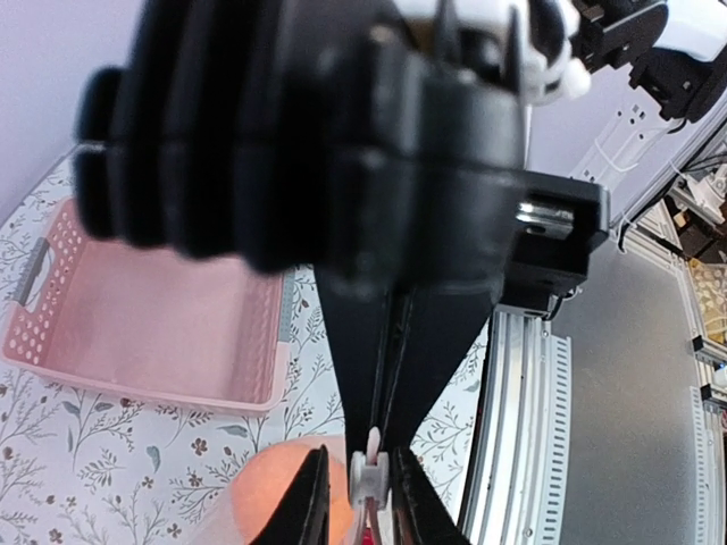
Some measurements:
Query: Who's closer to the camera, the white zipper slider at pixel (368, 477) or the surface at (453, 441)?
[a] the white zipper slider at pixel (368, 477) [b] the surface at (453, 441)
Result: a
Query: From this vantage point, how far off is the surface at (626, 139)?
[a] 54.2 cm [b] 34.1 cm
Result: b
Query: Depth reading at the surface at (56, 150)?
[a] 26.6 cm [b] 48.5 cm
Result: b
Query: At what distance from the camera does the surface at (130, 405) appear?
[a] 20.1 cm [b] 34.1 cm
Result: b
